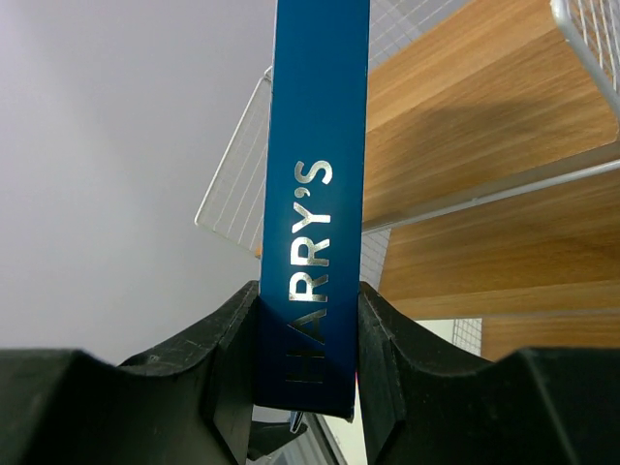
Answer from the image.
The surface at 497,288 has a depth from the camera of 34.0 cm.
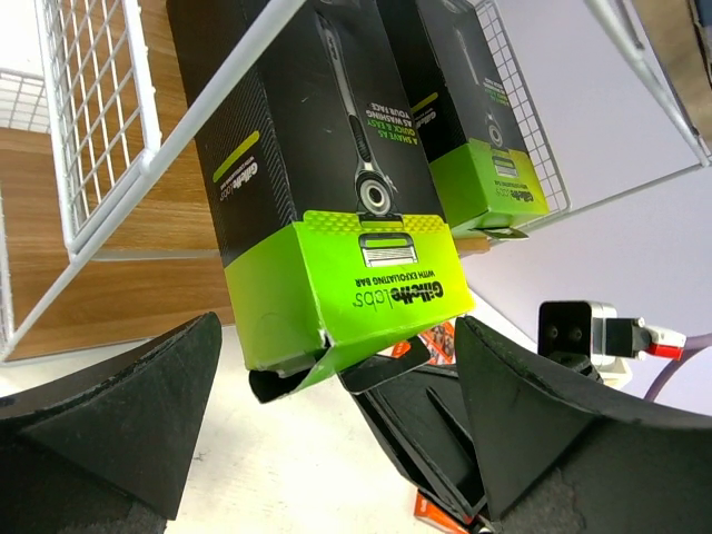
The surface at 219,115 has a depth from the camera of 17.8 cm.
